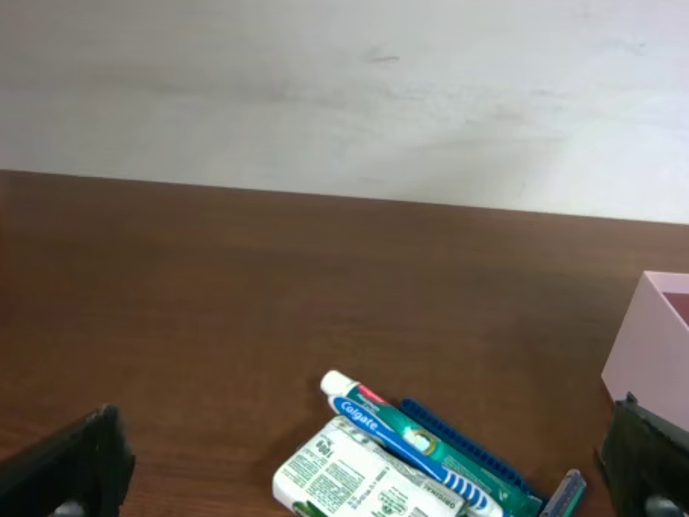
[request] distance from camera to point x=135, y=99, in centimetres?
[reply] 60.4
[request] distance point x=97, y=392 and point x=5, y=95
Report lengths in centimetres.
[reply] 48.1
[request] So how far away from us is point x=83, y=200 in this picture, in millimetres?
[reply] 599
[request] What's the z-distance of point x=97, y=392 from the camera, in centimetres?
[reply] 33.6
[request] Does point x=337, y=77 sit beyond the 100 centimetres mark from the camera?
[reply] no
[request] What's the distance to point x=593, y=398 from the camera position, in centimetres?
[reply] 33.8
